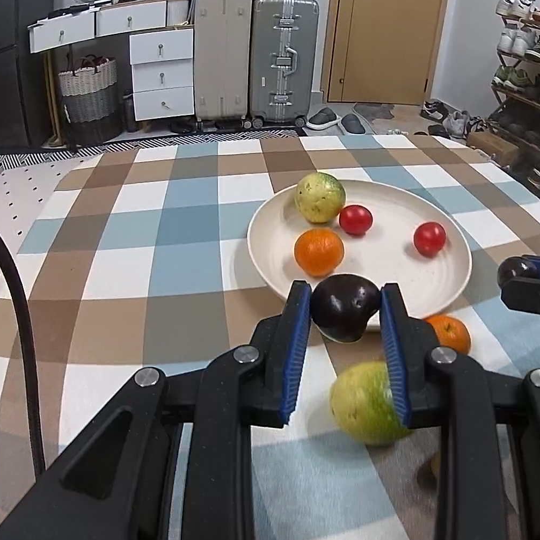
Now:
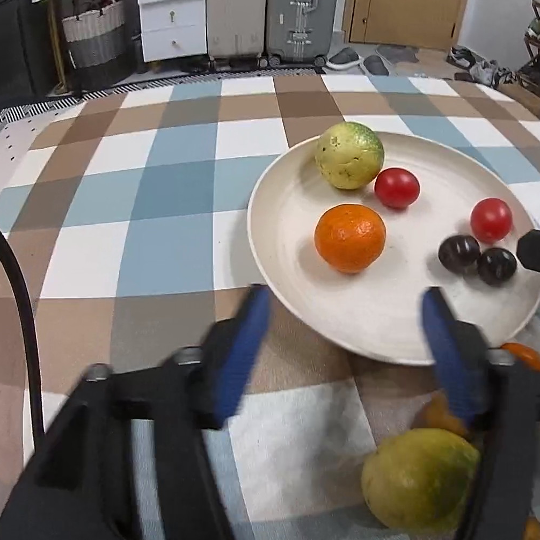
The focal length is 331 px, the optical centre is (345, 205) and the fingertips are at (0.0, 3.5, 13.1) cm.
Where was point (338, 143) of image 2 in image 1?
[310, 187]
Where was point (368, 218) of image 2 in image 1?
[330, 236]
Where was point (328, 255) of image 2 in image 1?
[303, 264]
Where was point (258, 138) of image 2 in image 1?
[251, 188]
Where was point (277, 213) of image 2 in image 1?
[268, 239]
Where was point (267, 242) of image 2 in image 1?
[262, 259]
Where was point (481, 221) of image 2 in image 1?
[420, 239]
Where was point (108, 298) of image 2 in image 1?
[141, 298]
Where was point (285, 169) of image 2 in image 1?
[272, 209]
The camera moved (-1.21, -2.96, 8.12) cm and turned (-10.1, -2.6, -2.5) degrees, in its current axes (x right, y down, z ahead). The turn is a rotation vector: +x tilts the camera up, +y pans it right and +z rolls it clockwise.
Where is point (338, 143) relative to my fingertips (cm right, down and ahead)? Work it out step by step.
Same point in image 1: (310, 187)
Lens distortion: too large to triangulate
Estimated depth ≈ 21.8 cm
Right of the camera = (x − centre x) × depth ÷ focal length = (338 − 345) × 21.8 ÷ 331 = -0.5 cm
Down from the camera = (y − centre y) × depth ÷ focal length = (143 − 205) × 21.8 ÷ 331 = -4.1 cm
From the fingertips = (right, down, depth) − fingertips = (-0.5, -4.1, 21.8) − (0.0, 3.5, 13.1) = (-0.5, -7.6, 8.7) cm
Between the fingers? no
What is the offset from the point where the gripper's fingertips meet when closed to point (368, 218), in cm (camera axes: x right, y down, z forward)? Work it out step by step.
Same point in image 1: (330, 236)
Lens distortion: small
With the camera's turn undone = (330, 236) rotated by (10.1, 2.6, 2.5) degrees = (345, 177)
Parallax in y = 177 − 218 = -41 px
Pixels from centre = 177 − 205 = -28 px
Depth = (focal length × move down − pixels from centre × move ahead) ÷ parallax = (331 × (-2.96) − (-28) × 8.12) ÷ (-41) = (-979.76 − (-227.36)) ÷ (-41) = -752.4 ÷ (-41) = 18.4 cm
Right of the camera = (x − centre x) × depth ÷ focal length = (368 − 345) × 18.4 ÷ 331 = 1.3 cm
Down from the camera = (y − centre y) × depth ÷ focal length = (218 − 205) × 18.4 ÷ 331 = 0.7 cm
From the fingertips = (right, down, depth) − fingertips = (1.3, 0.7, 18.4) − (0.0, 3.5, 13.1) = (1.3, -2.8, 5.3) cm
Between the fingers? no
